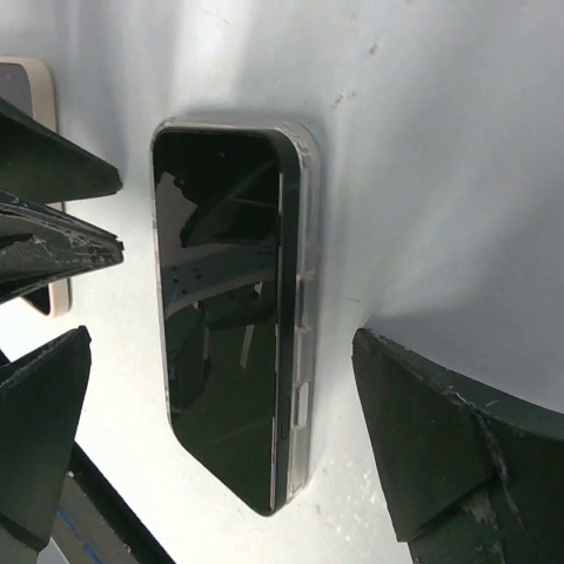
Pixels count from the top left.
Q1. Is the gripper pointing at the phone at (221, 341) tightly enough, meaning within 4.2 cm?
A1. Yes.

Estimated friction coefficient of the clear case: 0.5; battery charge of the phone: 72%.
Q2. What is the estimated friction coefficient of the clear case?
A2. 0.5

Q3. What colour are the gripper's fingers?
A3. The gripper's fingers are black.

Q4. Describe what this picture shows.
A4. A phone with a dark, reflective screen and a clear case lies on a pale surface between dark gripper fingers, with part of another phone-like object at the left edge.

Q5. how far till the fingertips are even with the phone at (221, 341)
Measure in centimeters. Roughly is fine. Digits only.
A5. 1

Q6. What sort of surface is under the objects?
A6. A smooth, pale, slightly marked surface

